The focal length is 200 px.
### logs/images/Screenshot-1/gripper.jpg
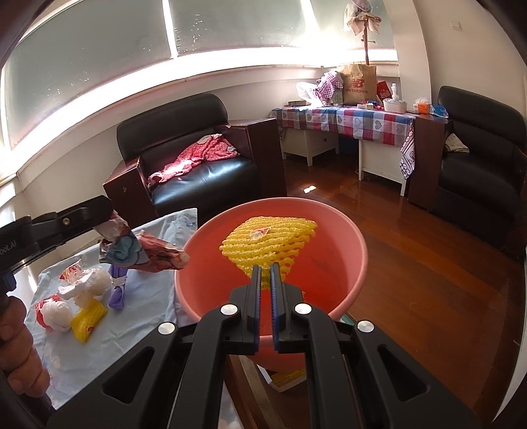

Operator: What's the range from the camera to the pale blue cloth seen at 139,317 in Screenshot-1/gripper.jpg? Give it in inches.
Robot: 8.3
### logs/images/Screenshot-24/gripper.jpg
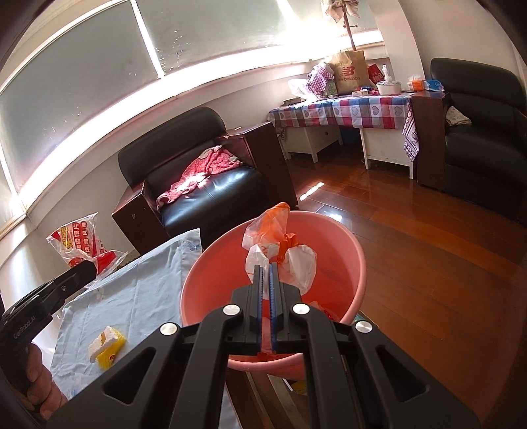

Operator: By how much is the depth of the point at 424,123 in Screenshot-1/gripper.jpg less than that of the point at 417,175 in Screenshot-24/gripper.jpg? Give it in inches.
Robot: 8.3
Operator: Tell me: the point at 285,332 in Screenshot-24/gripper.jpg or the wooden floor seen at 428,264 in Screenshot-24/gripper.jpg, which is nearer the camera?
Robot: point at 285,332 in Screenshot-24/gripper.jpg
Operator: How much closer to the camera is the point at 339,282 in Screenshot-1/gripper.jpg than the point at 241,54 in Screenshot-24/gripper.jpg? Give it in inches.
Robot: 42.7
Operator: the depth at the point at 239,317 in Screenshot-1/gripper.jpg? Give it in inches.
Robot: 3.0
